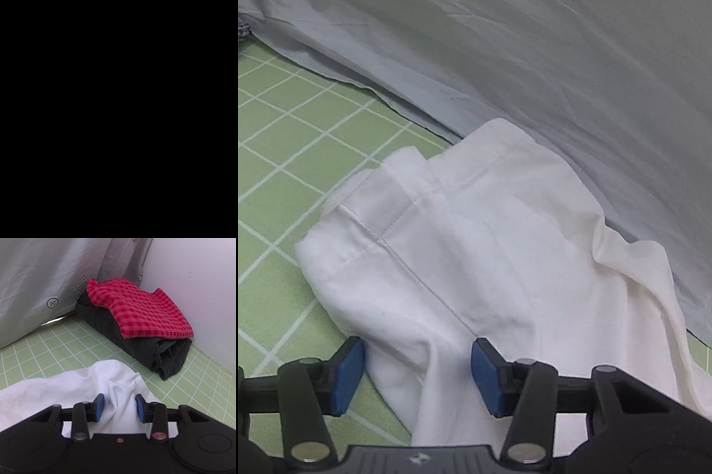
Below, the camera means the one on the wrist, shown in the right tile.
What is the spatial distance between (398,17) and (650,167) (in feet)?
0.709

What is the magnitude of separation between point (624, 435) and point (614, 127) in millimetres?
215

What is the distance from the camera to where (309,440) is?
58 millimetres

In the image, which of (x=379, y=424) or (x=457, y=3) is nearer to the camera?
(x=379, y=424)

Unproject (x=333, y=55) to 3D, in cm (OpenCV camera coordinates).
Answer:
(-11.2, -15.4, 26.5)

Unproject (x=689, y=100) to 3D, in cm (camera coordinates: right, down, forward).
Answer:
(13.8, -8.6, 19.2)

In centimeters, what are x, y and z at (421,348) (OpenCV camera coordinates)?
(-2.0, 4.4, 13.8)

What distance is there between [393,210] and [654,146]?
183mm

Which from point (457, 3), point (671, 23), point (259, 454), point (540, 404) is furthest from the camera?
point (457, 3)

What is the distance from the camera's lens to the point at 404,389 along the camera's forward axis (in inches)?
5.54

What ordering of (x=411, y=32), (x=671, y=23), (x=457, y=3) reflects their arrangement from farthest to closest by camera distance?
(x=411, y=32)
(x=457, y=3)
(x=671, y=23)

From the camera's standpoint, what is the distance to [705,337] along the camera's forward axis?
0.832ft

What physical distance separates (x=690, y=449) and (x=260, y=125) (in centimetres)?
27.7

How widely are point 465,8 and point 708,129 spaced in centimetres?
18.1

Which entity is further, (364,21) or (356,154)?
(364,21)

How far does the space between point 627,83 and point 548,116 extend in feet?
0.213

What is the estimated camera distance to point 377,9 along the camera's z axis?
0.246 meters

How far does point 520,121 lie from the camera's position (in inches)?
10.41

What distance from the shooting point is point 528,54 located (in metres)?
0.227

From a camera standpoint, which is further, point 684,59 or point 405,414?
point 684,59

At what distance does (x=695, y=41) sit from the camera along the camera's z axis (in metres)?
0.165

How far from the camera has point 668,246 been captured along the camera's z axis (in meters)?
0.261

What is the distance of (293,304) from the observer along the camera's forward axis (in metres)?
0.156
